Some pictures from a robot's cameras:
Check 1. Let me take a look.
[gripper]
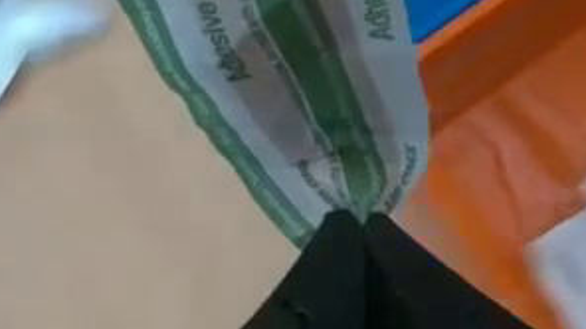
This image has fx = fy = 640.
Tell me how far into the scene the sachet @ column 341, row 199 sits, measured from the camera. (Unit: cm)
11.0 cm
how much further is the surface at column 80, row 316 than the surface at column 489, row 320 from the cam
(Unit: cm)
21.3 cm
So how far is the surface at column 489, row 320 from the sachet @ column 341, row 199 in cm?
4.4 cm
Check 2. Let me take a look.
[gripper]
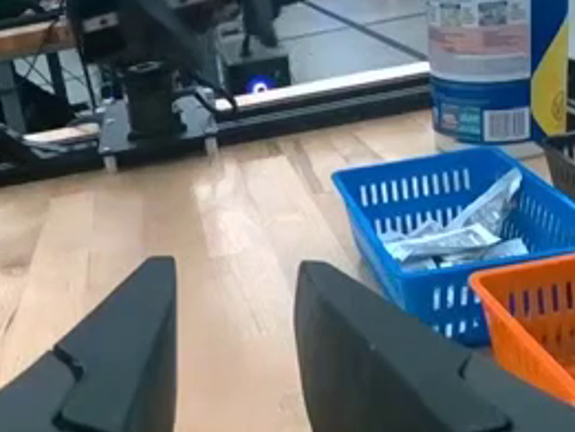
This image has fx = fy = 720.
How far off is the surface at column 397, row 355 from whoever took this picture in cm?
7.6 cm
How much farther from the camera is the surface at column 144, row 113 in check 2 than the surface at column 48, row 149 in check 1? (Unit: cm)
41.5 cm
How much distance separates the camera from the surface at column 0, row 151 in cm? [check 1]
31.0 cm
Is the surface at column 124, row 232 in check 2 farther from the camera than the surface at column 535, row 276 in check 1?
Yes
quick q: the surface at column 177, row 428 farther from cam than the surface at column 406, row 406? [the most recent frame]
Yes
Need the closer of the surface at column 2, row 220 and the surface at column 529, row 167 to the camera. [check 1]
The surface at column 529, row 167
